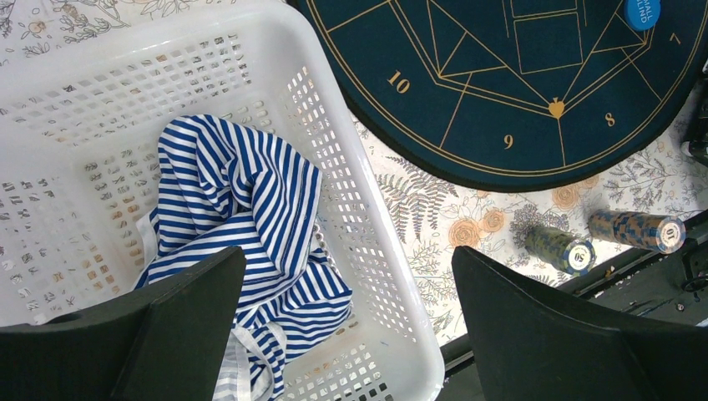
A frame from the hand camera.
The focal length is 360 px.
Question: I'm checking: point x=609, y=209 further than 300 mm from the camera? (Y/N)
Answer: Y.

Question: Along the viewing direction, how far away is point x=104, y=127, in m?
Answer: 0.293 m.

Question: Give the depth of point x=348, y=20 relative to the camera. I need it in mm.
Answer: 361 mm.

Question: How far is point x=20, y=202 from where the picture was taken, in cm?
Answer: 26.1 cm.

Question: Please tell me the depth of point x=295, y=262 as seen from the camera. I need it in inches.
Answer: 12.4 in.

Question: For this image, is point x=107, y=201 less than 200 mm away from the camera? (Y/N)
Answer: N.

